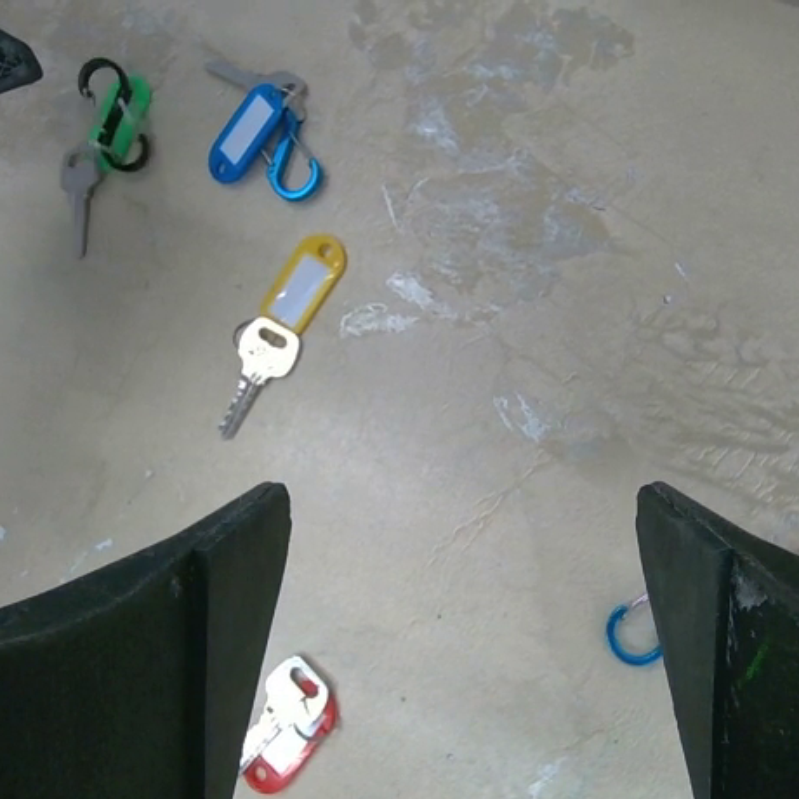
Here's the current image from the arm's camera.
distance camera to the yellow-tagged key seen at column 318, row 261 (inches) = 11.5
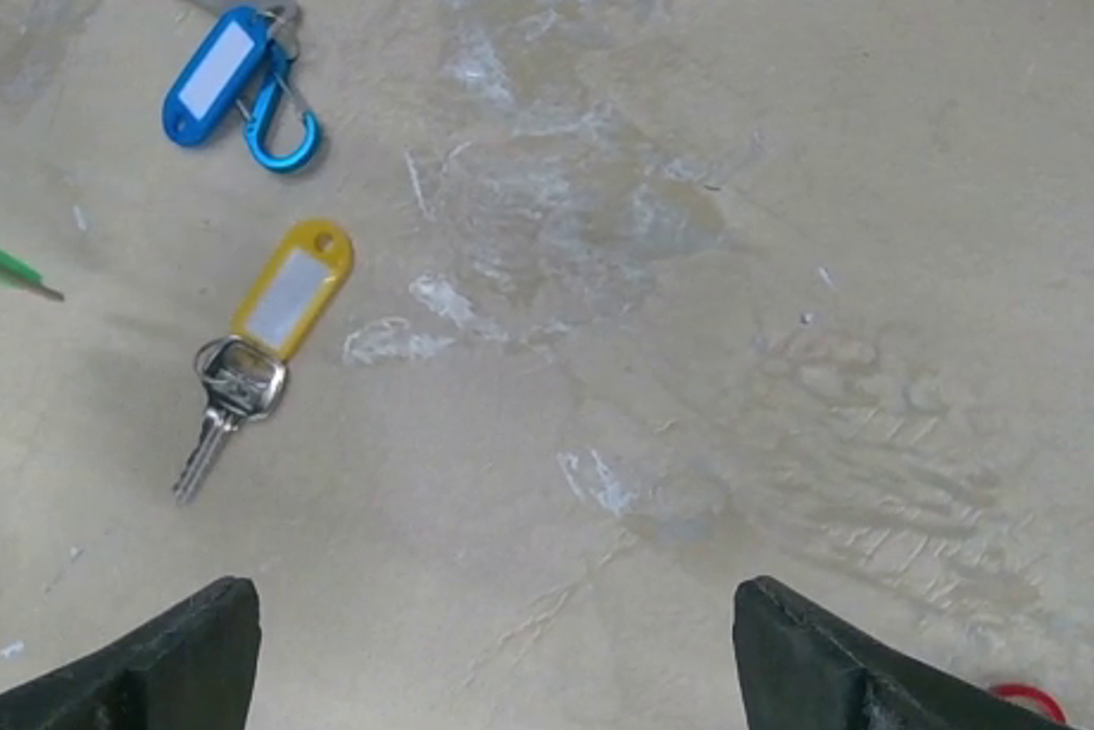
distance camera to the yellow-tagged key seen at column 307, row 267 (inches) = 11.2
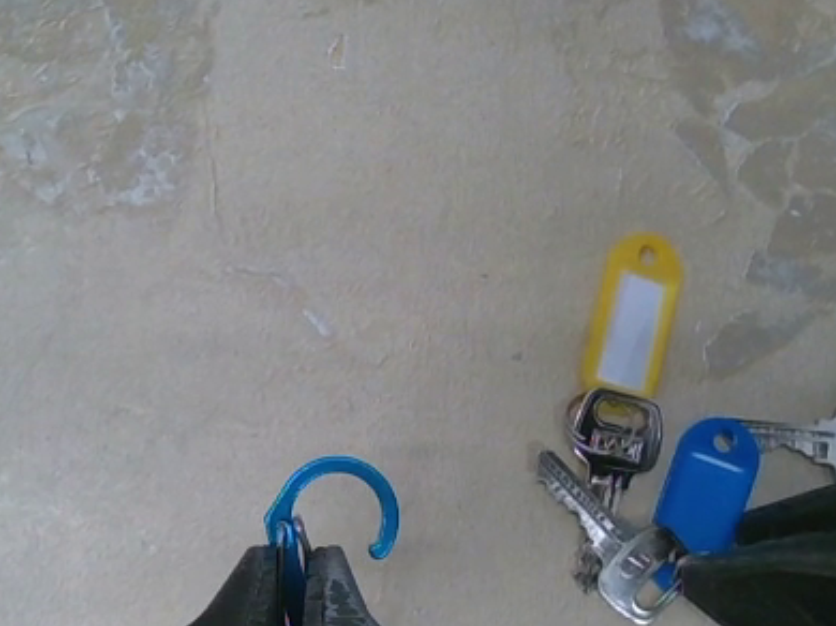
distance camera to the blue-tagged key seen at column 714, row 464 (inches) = 8.7
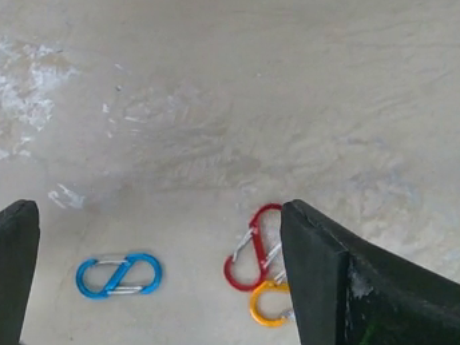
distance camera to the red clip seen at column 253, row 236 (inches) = 11.0
